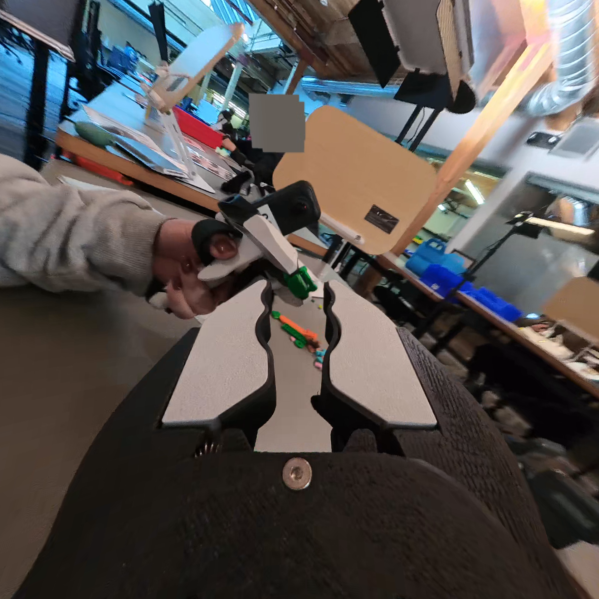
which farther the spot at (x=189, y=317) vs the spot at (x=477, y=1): spot at (x=477, y=1)
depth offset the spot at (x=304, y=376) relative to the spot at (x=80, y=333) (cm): 12
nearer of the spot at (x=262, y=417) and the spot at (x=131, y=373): spot at (x=262, y=417)
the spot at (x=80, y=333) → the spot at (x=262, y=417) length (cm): 24
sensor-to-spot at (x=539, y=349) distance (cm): 123
